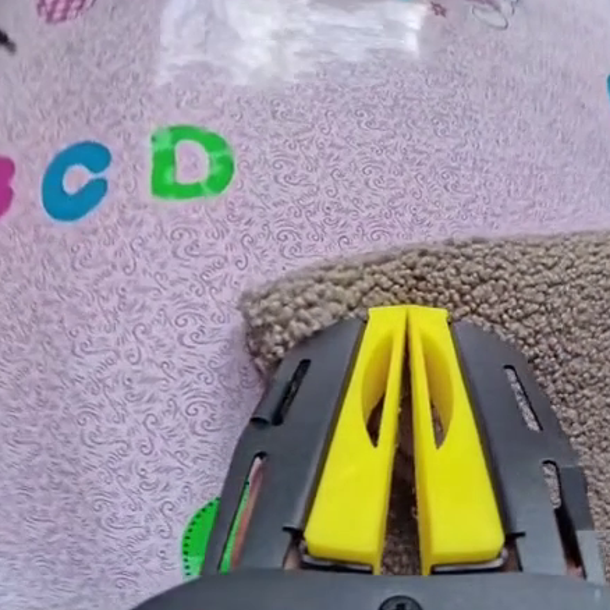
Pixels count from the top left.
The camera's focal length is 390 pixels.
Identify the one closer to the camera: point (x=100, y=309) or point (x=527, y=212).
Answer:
Point (x=100, y=309)
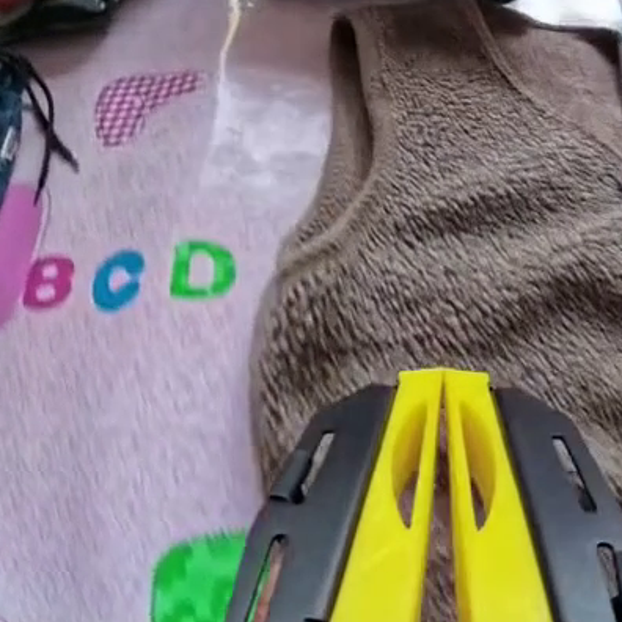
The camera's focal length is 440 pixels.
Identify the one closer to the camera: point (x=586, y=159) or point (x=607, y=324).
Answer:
Point (x=607, y=324)
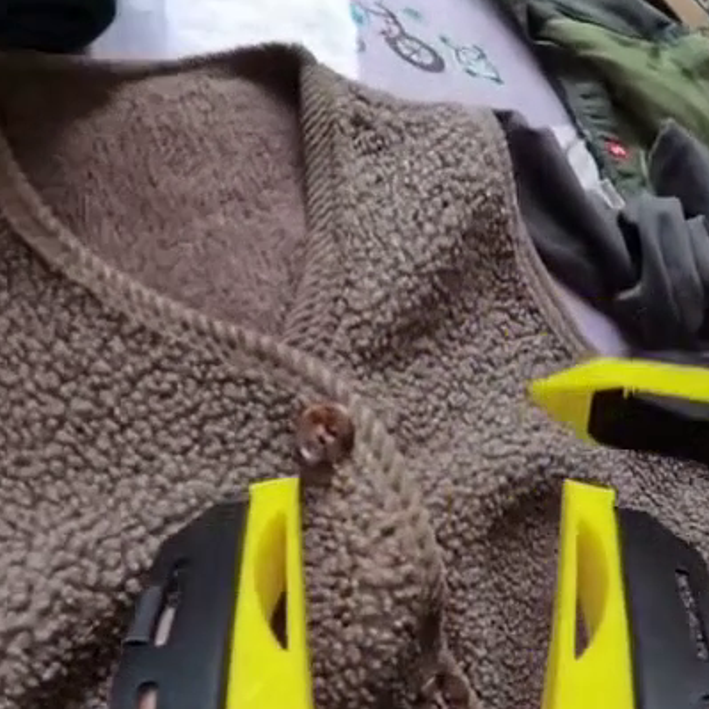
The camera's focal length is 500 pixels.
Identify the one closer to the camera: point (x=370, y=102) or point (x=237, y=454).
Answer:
Point (x=237, y=454)
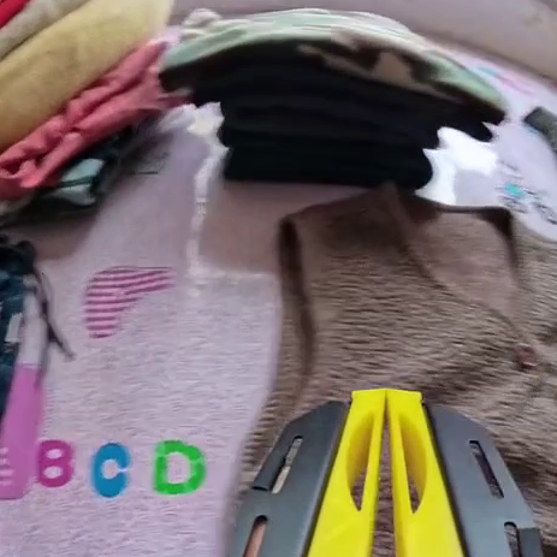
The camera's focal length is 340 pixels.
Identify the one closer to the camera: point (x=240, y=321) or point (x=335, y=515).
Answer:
Point (x=335, y=515)
